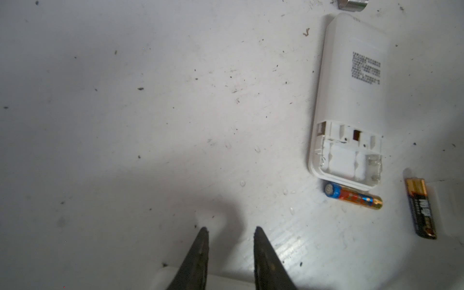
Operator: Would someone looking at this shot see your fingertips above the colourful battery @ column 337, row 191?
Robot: No.
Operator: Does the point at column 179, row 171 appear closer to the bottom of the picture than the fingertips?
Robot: No.
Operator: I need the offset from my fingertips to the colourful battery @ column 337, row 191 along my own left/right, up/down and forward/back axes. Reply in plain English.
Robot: The arm brings its fingertips to the colourful battery @ column 337, row 191 by translating the gripper 2.9 inches to the right, 0.4 inches up and 0.9 inches forward.
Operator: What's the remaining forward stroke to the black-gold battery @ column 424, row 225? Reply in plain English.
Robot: The black-gold battery @ column 424, row 225 lies ahead of the gripper tips, along the gripper axis, by 0.8 inches.
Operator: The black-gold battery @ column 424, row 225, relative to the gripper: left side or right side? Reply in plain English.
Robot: Relative to the end effector, the black-gold battery @ column 424, row 225 falls on the right.
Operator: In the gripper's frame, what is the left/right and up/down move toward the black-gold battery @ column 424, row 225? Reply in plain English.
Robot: The alignment correction needed for the black-gold battery @ column 424, row 225 in the tool frame is 5.9 inches to the right and 0.9 inches down.
